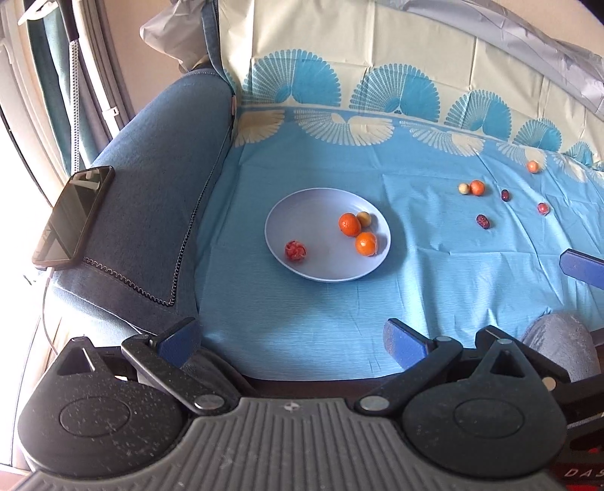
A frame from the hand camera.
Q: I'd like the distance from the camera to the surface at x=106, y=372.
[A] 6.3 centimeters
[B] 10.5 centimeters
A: [A] 6.3 centimeters
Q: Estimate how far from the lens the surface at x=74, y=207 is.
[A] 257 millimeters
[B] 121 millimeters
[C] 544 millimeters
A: [A] 257 millimeters
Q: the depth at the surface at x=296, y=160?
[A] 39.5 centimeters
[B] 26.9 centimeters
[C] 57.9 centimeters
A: [C] 57.9 centimeters
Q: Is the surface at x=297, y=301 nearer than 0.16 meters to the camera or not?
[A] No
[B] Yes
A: [A] No
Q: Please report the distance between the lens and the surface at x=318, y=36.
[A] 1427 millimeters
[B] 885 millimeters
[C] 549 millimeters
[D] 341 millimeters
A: [C] 549 millimeters
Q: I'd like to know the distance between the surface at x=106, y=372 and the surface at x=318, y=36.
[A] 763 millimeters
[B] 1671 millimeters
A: [A] 763 millimeters
